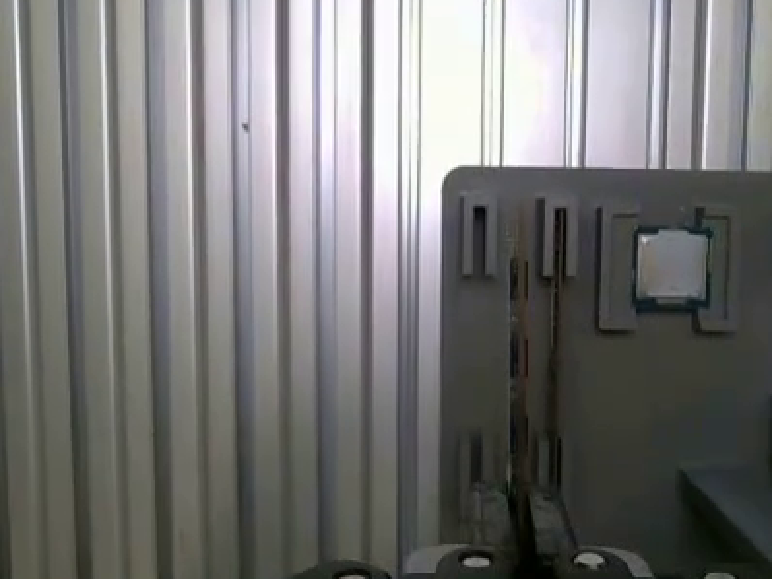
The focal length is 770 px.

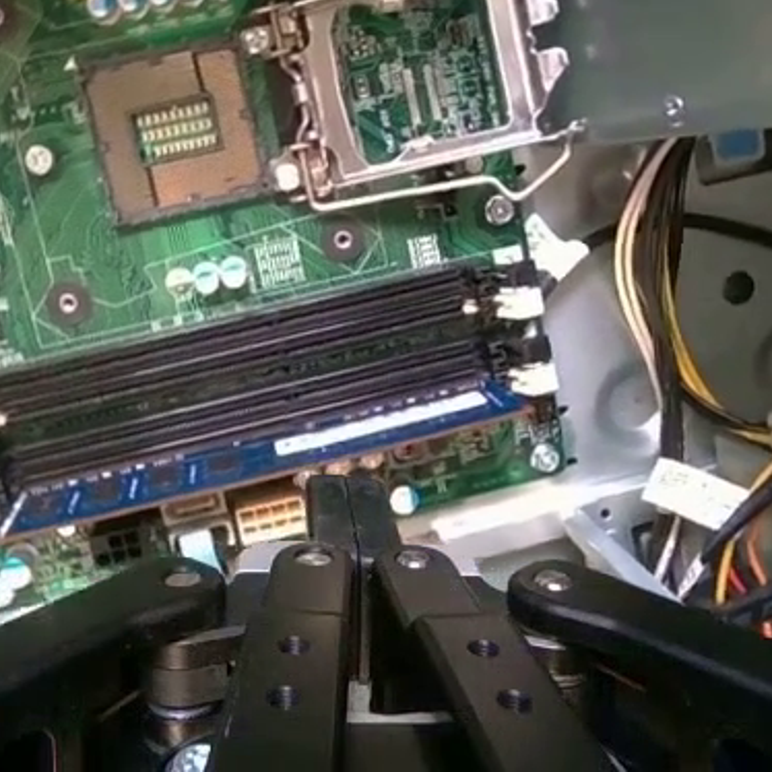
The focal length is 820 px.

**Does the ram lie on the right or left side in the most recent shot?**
Left

